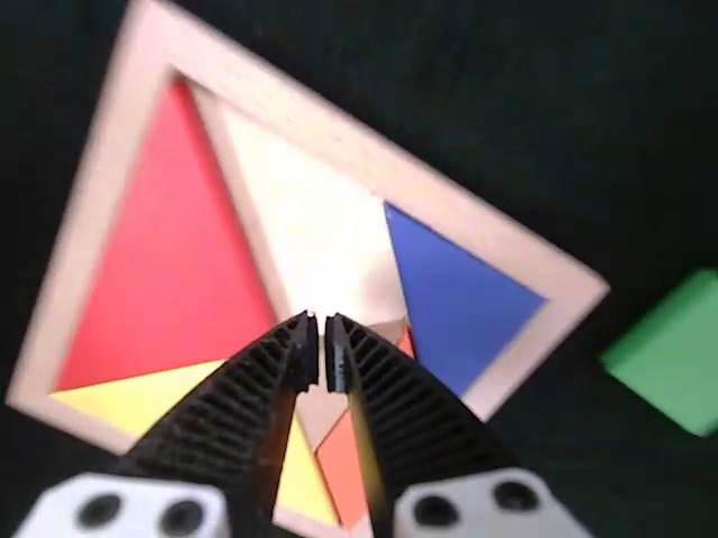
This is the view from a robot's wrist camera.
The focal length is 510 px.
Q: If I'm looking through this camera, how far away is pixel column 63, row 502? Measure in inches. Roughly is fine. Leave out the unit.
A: 3
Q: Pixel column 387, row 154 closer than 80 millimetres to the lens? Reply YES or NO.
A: NO
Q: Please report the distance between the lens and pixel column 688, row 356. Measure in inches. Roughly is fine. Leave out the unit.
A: 5
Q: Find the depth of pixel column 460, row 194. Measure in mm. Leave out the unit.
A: 126
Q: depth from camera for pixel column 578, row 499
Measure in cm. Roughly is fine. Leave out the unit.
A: 17
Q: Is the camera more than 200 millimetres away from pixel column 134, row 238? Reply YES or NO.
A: NO
